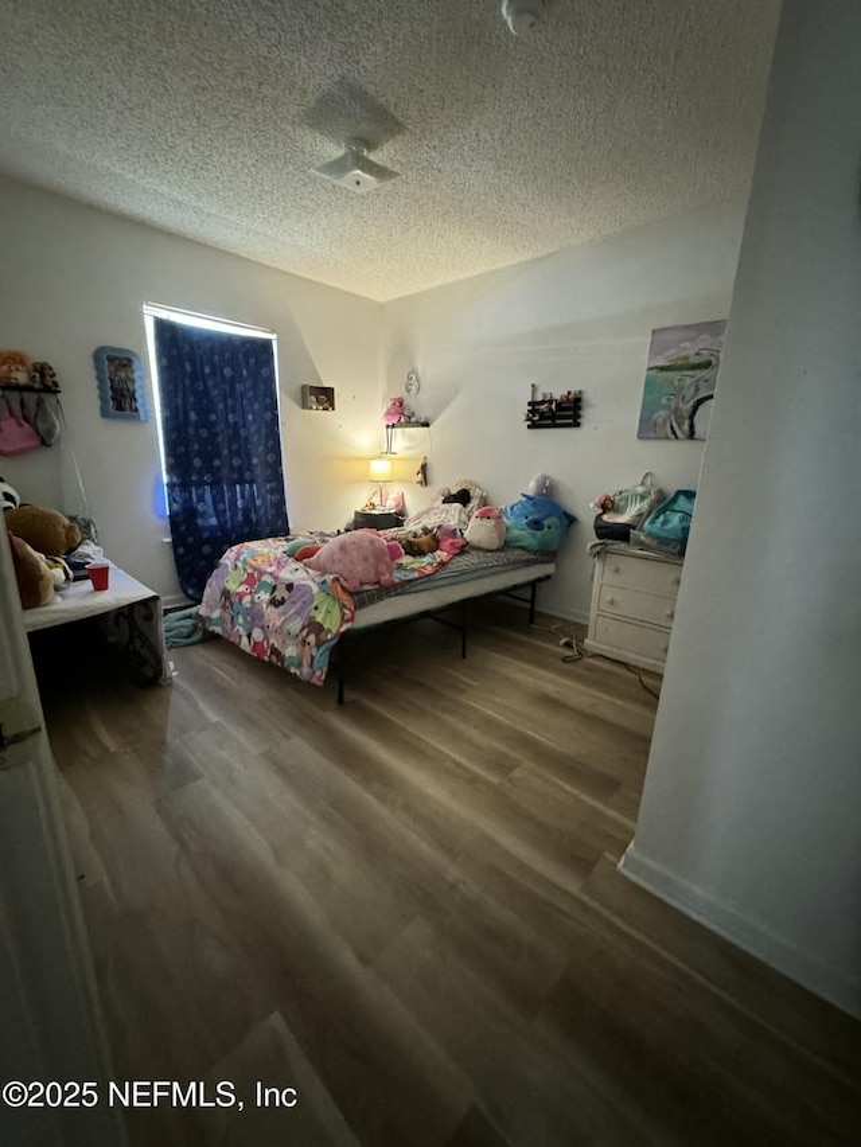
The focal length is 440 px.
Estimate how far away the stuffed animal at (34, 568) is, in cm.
185.5
